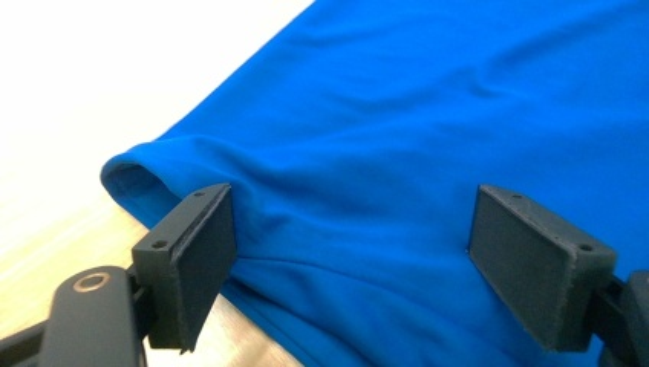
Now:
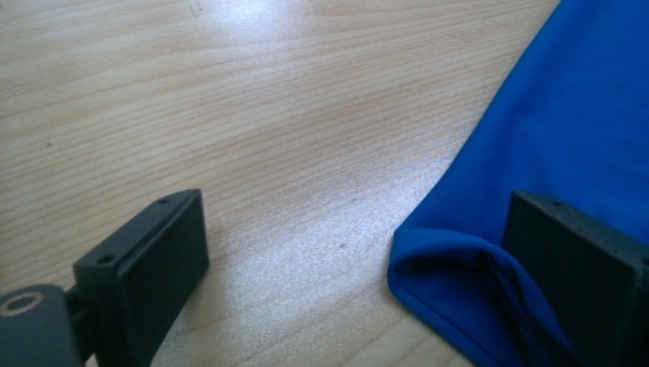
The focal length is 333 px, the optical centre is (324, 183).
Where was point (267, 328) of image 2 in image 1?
out of view
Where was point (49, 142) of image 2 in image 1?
out of view
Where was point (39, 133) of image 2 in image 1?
out of view
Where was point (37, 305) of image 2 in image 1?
on the gripper
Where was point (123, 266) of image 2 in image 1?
on the gripper
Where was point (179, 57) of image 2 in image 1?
out of view
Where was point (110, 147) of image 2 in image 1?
out of view
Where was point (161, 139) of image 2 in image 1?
out of view
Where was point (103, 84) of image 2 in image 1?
out of view
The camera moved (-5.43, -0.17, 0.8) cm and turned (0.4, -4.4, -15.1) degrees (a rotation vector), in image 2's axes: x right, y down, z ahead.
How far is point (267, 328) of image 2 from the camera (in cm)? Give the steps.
In image 1: out of view, so can't triangulate
Estimated depth ≈ 9.1 cm
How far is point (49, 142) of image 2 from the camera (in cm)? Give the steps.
In image 1: out of view, so can't triangulate
Estimated depth ≈ 11.9 cm
